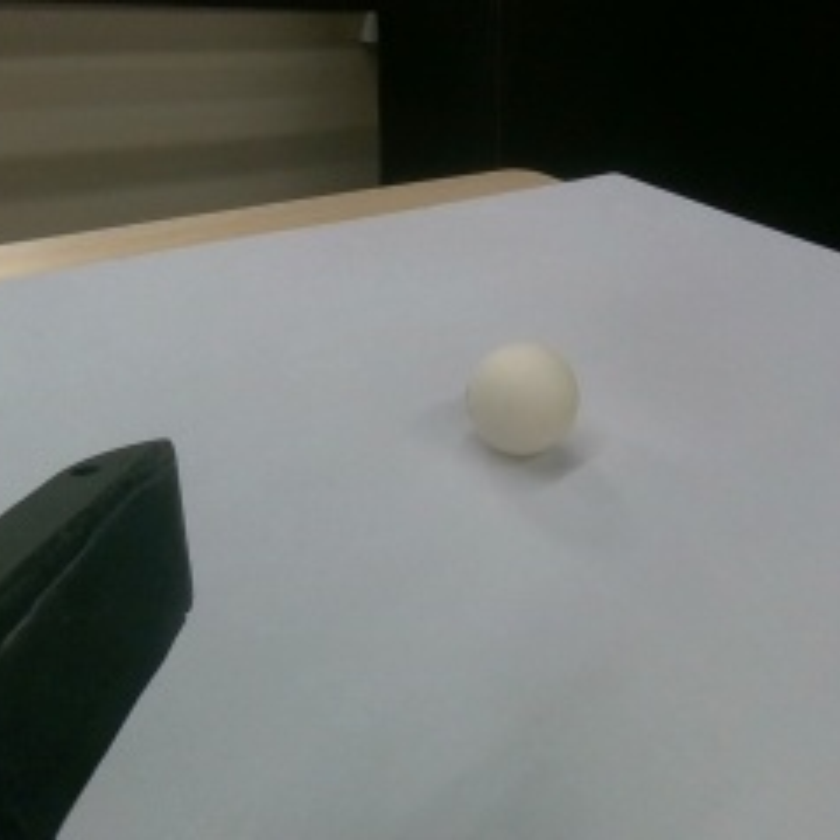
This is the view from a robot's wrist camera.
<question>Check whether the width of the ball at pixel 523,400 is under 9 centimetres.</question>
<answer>yep</answer>
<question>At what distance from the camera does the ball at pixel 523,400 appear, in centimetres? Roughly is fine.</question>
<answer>26 centimetres</answer>
